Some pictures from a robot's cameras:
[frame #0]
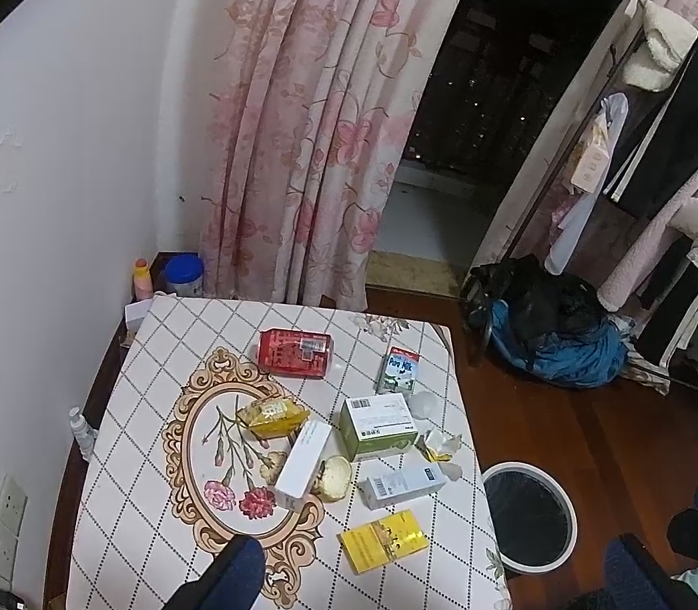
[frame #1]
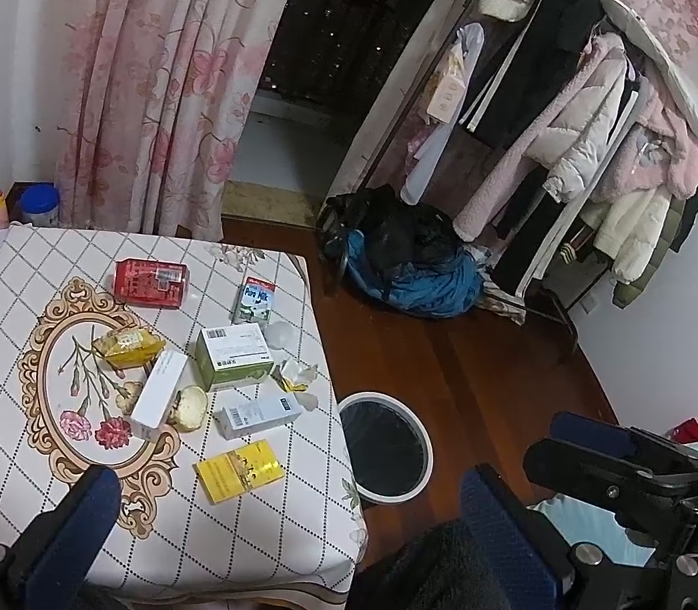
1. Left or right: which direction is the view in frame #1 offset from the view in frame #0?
right
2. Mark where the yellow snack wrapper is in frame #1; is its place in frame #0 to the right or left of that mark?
right
